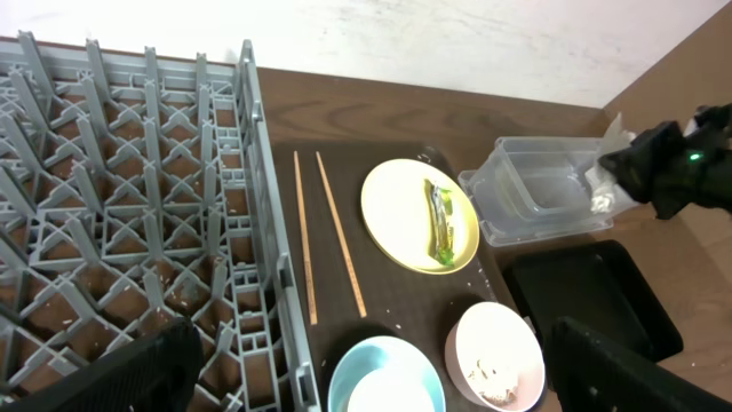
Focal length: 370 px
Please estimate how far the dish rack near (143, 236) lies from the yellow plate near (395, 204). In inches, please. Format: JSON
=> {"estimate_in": 12.3}
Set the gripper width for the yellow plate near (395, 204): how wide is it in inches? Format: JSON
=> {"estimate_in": 7.3}
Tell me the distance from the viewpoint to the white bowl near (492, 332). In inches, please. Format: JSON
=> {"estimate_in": 18.1}
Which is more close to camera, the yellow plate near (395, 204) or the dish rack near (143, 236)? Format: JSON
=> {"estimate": "dish rack"}
